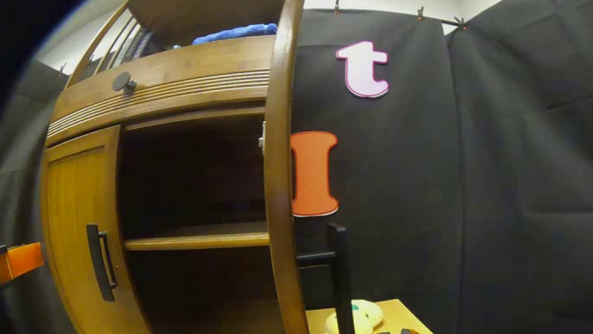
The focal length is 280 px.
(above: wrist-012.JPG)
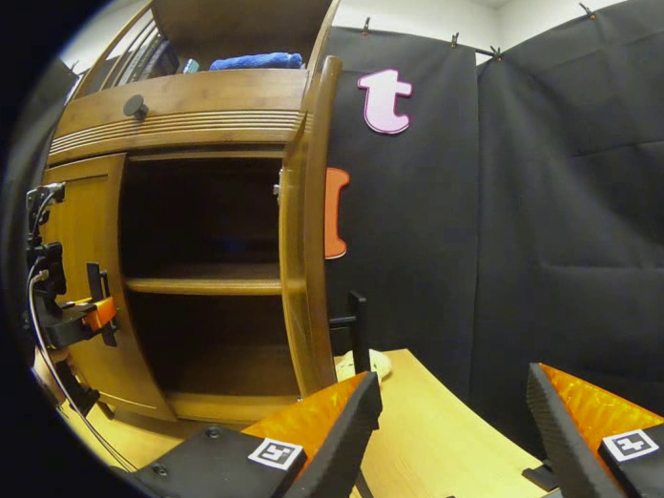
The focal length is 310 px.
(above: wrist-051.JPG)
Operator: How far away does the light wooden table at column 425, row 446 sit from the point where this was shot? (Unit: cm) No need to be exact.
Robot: 47 centimeters.
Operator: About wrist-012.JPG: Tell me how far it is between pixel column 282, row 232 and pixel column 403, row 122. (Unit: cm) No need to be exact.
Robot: 101 centimeters.
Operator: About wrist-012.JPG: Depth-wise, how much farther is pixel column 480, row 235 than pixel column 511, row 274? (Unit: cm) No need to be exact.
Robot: 20 centimeters.
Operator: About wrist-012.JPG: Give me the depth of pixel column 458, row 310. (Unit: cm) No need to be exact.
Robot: 86 centimeters.
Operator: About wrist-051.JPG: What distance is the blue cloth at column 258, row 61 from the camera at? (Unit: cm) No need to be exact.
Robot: 45 centimeters.
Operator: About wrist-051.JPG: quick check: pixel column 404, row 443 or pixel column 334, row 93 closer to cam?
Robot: Pixel column 334, row 93.
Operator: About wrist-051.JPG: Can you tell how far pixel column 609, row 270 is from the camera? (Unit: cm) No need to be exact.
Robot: 53 centimeters.
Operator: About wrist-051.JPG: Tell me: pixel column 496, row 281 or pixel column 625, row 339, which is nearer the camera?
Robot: Pixel column 625, row 339.
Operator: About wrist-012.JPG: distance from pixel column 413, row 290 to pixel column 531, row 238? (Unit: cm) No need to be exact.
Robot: 55 centimeters.
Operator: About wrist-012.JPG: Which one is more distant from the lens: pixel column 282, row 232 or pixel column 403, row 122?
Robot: Pixel column 403, row 122.
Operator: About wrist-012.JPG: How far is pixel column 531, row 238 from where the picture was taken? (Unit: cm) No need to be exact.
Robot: 57 centimeters.
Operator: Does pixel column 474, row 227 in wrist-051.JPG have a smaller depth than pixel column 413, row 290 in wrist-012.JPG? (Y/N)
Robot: N.
